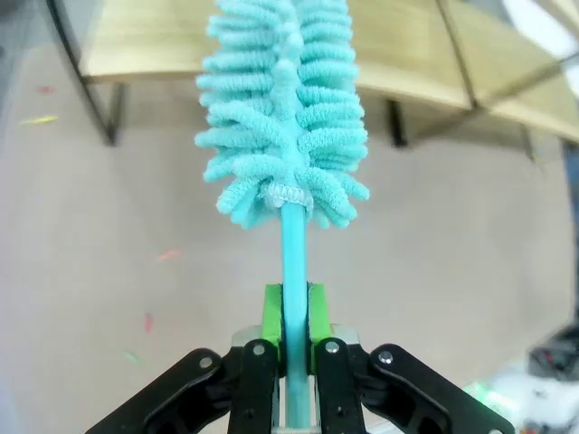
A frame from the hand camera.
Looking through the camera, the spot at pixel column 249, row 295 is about 15.5 in away.
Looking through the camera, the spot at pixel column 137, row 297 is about 13.9 in away.
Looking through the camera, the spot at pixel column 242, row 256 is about 15.6 in away.
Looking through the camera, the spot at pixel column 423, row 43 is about 12.7 in away.
